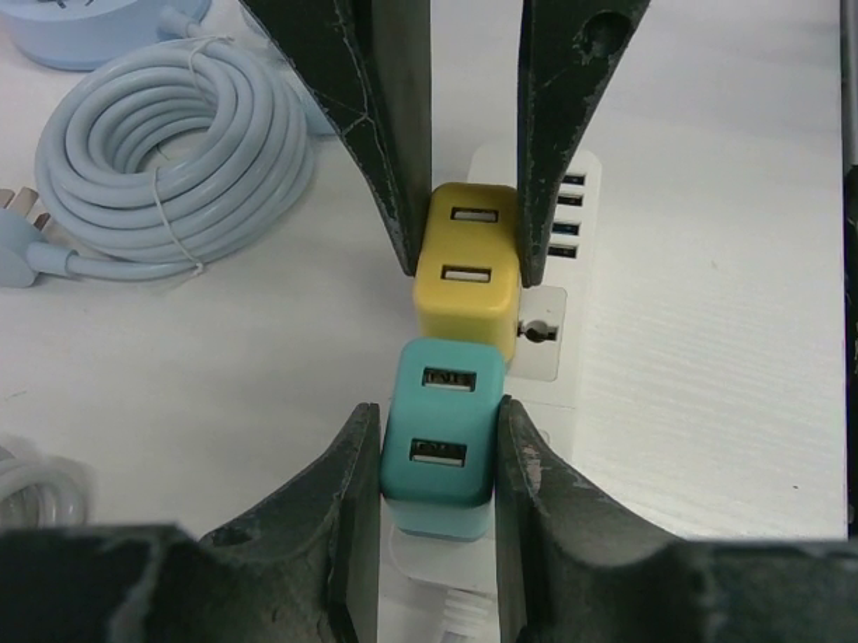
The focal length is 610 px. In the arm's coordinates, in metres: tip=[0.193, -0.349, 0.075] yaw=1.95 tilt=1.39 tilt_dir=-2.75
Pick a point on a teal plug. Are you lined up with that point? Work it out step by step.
Teal plug: pixel (450, 378)
Spot straight below the gripper: (442, 413)
Offset right in the image: about 0.003 m
Offset up in the image: about 0.005 m
Image right, in the arm's axes = (cos(yaw), sin(yaw)) = (cos(1.95), sin(1.95)) = (-0.370, 0.929)
Image up, in the arm's axes = (-sin(yaw), cos(yaw)) = (-0.929, -0.370)
Move = offset right * image right + offset up * image up = 0.003 * (-0.370, 0.929) + 0.005 * (-0.929, -0.370) = (-0.006, 0.001) m
Target = tip + move = (0.193, -0.349) + (-0.006, 0.001) = (0.187, -0.348) m
Distance to move = sqrt((-0.006)^2 + 0.001^2) = 0.006 m
Lined up (within 0.02 m)? 0.006 < 0.02, so yes
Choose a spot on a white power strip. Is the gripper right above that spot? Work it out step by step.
White power strip: pixel (446, 563)
Spot straight below the gripper: (442, 413)
Offset right in the image: about -0.001 m
Offset up in the image: about -0.031 m
Image right, in the arm's axes = (cos(yaw), sin(yaw)) = (cos(1.95), sin(1.95)) = (-0.370, 0.929)
Image up, in the arm's axes = (-sin(yaw), cos(yaw)) = (-0.929, -0.370)
Move = offset right * image right + offset up * image up = -0.001 * (-0.370, 0.929) + (-0.031) * (-0.929, -0.370) = (0.029, 0.011) m
Target = tip + move = (0.193, -0.349) + (0.029, 0.011) = (0.222, -0.338) m
Distance to move = sqrt(0.029^2 + 0.011^2) = 0.031 m
Lined up (within 0.02 m)? 0.031 >= 0.02, so no
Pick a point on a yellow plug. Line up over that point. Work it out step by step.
Yellow plug: pixel (467, 272)
Spot straight below the gripper: (442, 413)
Offset right in the image: about 0.007 m
Offset up in the image: about 0.032 m
Image right, in the arm's axes = (cos(yaw), sin(yaw)) = (cos(1.95), sin(1.95)) = (-0.370, 0.929)
Image up, in the arm's axes = (-sin(yaw), cos(yaw)) = (-0.929, -0.370)
Move = offset right * image right + offset up * image up = 0.007 * (-0.370, 0.929) + 0.032 * (-0.929, -0.370) = (-0.032, -0.005) m
Target = tip + move = (0.193, -0.349) + (-0.032, -0.005) = (0.161, -0.354) m
Distance to move = sqrt((-0.032)^2 + (-0.005)^2) = 0.032 m
Already lined up (within 0.02 m)? 0.032 >= 0.02, so no
